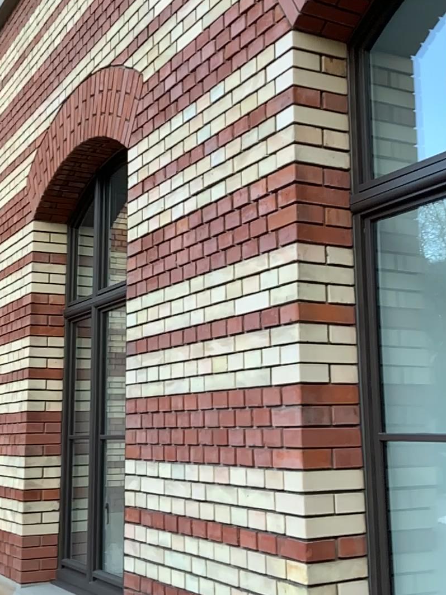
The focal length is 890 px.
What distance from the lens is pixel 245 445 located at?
3.27m

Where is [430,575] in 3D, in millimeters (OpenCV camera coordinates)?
(737, 988, 3205)

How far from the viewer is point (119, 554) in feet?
14.4

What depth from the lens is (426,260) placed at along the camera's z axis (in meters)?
3.41

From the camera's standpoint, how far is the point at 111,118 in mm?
4849

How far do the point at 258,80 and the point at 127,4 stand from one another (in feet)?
5.43

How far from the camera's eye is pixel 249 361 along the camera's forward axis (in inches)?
129

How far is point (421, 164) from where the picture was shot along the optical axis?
2.99 metres

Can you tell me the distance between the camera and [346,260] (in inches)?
118

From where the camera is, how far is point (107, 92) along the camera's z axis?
4.92m

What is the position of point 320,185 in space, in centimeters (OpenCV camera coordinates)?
(34, -39, 307)

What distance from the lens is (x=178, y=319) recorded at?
3.82m

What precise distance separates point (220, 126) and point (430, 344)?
1.20 m

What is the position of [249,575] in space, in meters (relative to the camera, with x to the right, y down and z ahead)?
(0.09, 0.99, 3.21)

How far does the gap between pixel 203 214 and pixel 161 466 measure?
112 centimetres
